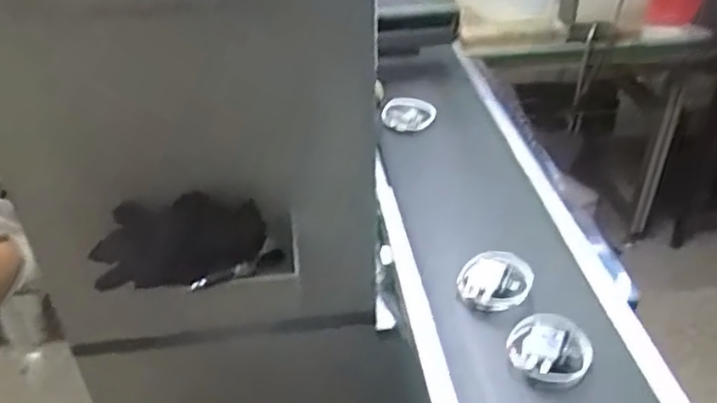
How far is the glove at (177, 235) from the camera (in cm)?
64.8
